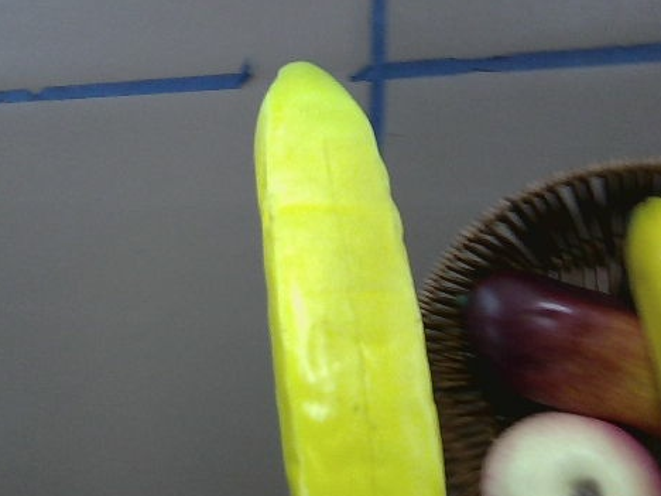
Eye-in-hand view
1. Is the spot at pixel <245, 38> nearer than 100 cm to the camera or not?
yes
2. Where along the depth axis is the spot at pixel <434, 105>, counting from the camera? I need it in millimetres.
Along the camera's viewing axis, the spot at pixel <434, 105> is 384 mm out.
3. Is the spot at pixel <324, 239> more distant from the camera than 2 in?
yes
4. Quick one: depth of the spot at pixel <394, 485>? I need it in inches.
Looking through the camera, the spot at pixel <394, 485> is about 4.3 in away.
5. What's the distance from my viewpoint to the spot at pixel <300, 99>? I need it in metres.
The estimated depth of the spot at pixel <300, 99> from the camera is 0.133 m.
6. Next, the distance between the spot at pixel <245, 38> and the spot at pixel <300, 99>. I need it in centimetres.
As the crow flies, the spot at pixel <245, 38> to the spot at pixel <300, 99> is 31.6 cm.
